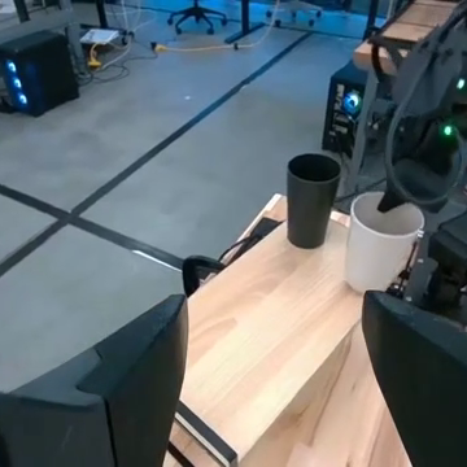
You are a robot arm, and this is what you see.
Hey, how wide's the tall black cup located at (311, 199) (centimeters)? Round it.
7 cm.
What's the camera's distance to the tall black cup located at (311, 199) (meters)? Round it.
0.59 m.
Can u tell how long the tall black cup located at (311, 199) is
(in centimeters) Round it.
14 cm.
